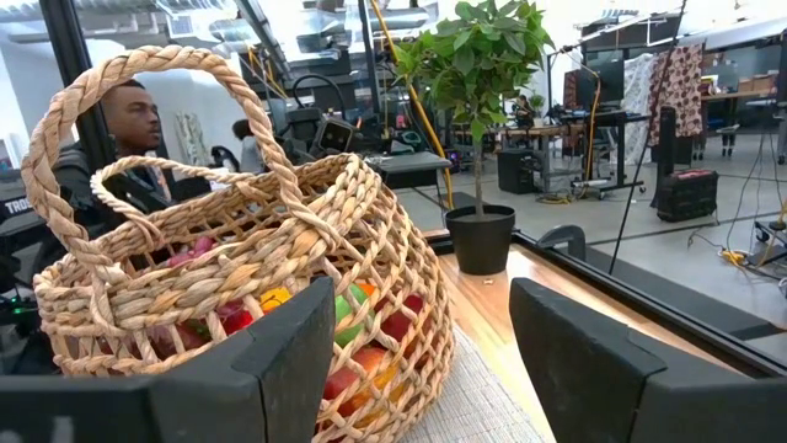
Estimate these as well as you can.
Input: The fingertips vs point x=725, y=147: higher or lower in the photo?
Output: lower
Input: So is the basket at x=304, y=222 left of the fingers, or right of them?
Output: left
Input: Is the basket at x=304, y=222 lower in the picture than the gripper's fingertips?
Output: no
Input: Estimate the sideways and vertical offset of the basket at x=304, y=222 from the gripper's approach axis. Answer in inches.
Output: left: 2.5 in, down: 1.0 in
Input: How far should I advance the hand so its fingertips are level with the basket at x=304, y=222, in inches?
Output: 5.0 in
